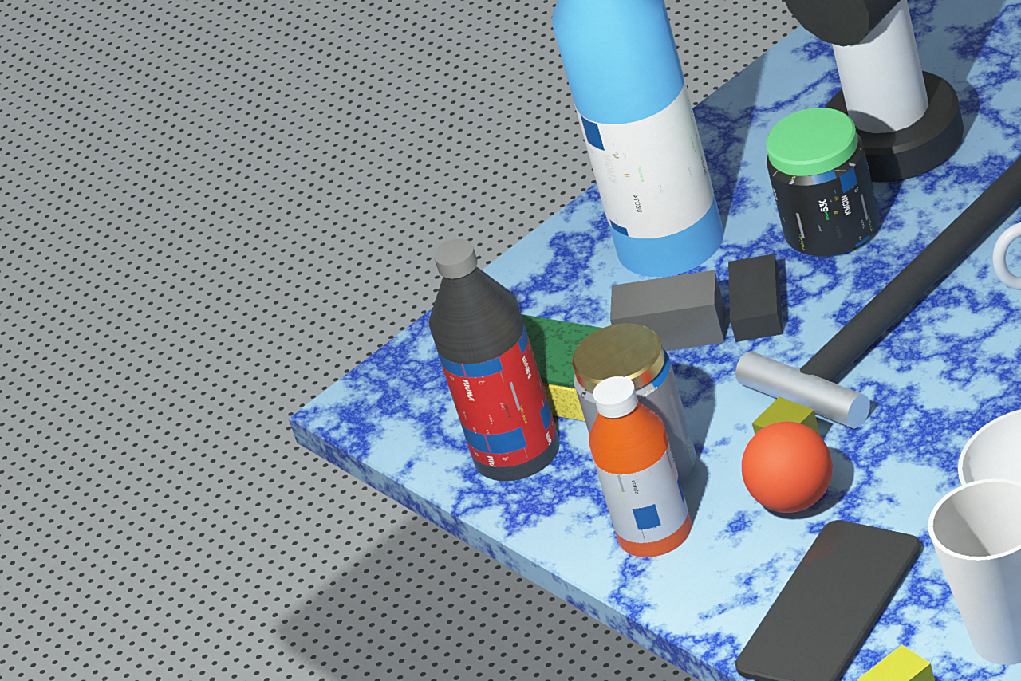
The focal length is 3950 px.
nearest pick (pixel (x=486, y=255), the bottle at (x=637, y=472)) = the bottle at (x=637, y=472)
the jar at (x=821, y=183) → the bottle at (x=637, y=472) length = 34 centimeters
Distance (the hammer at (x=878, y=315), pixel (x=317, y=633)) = 114 centimeters
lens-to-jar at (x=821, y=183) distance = 307 centimeters
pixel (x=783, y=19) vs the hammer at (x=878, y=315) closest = the hammer at (x=878, y=315)
